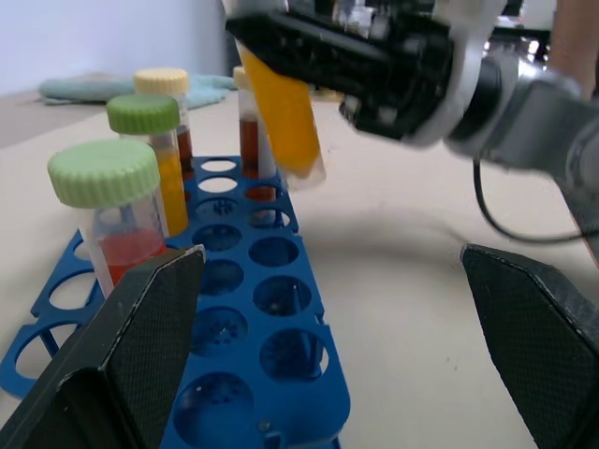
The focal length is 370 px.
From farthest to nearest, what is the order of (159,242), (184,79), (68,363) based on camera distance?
(184,79), (159,242), (68,363)

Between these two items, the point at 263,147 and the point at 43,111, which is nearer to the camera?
the point at 263,147

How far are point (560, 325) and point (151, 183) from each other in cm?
13.7

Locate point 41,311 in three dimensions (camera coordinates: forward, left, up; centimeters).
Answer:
(17.4, 12.3, -3.9)

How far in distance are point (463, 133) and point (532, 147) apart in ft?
0.133

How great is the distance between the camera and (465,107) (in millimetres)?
179

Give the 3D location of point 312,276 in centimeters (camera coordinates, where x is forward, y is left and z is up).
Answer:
(19.2, -0.7, -2.4)

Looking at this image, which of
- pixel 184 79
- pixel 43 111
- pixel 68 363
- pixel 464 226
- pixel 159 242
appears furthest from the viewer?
pixel 43 111

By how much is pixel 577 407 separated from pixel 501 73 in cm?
18.7

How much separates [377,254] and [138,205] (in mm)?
181

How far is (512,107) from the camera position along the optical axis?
19.6cm

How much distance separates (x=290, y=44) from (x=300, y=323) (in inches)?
4.81

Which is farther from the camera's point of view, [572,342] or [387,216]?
[387,216]

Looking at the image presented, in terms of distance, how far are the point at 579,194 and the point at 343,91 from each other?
0.535 feet

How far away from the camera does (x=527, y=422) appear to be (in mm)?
73

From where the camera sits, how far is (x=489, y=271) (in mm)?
87

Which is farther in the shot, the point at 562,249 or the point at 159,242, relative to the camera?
the point at 562,249

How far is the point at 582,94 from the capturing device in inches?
7.92

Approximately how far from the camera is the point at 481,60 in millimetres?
174

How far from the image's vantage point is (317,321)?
0.169 meters

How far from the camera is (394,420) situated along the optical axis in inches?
6.67

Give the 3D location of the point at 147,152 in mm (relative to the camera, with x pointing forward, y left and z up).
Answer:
(145, 60, 31)

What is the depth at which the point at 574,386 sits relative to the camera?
0.061 m
